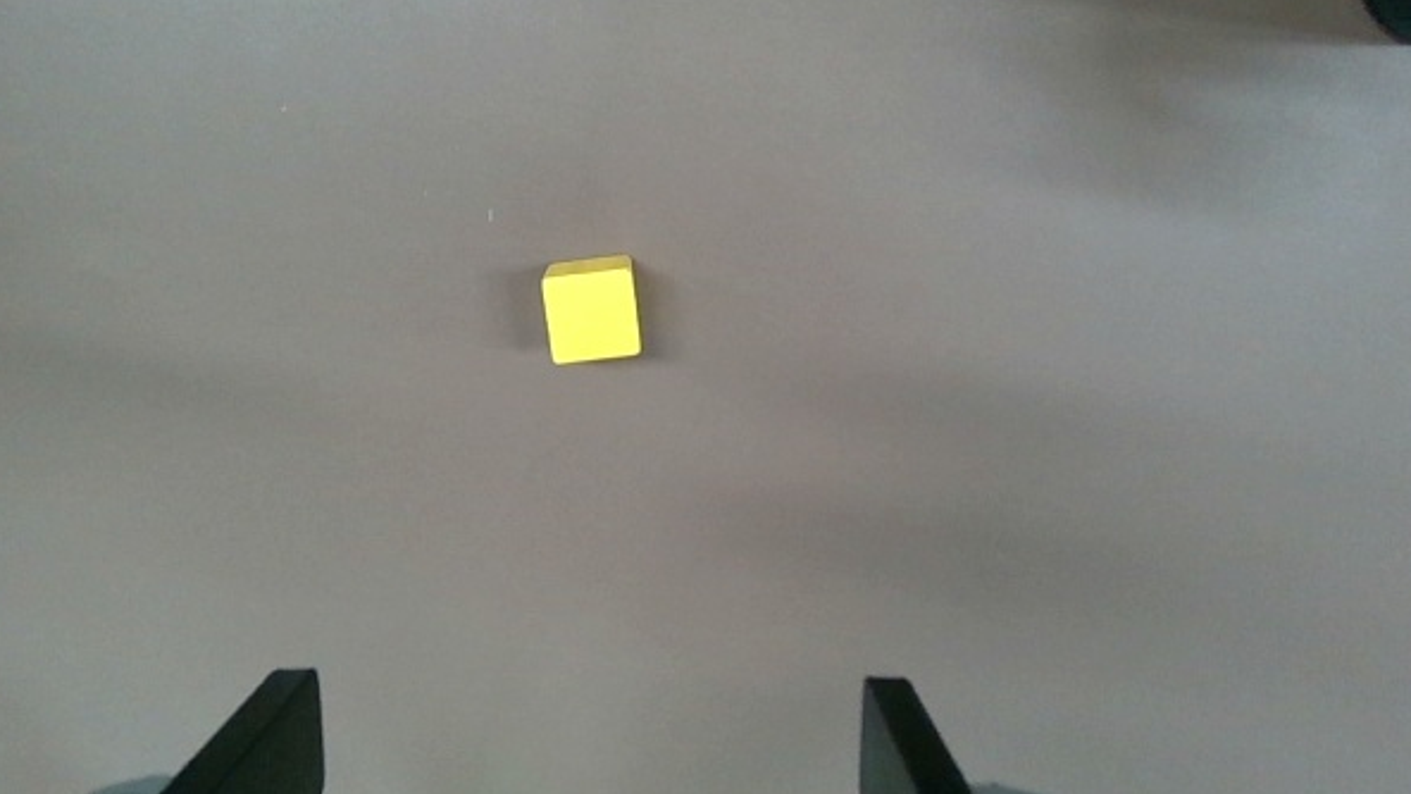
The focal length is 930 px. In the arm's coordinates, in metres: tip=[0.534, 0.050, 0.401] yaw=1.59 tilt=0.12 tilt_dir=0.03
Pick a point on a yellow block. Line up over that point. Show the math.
Yellow block: at (589, 311)
Spot straight below the gripper: (633, 320)
Error right in the picture ≈ -0.024 m
Error up in the picture ≈ 0.005 m
Picture right, in the arm's axes = (cos(yaw), sin(yaw)) = (cos(1.59), sin(1.59)) = (-0.019, 1.000)
Picture up, in the arm's axes = (-sin(yaw), cos(yaw)) = (-1.000, -0.019)
Move = error right · picture right + error up · picture up = -0.024 · (-0.019, 1.000) + 0.005 · (-1.000, -0.019) = (-0.005, -0.024) m
Target = tip + move = (0.534, 0.050) + (-0.005, -0.024) = (0.529, 0.026) m
Distance to move = √((-0.005)² + (-0.024)²) = 0.025 m
Lined up before moving (within 0.02 m)? 0.025 ≥ 0.02, so no
